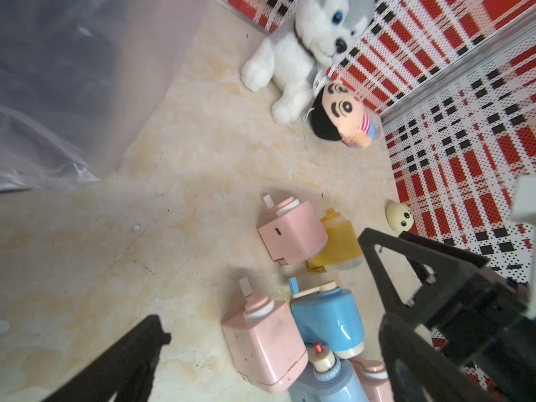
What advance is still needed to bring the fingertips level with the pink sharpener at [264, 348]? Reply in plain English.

That'd be 7 centimetres.

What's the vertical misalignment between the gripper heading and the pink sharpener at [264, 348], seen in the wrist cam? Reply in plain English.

That's 13 centimetres down, gripper frame.

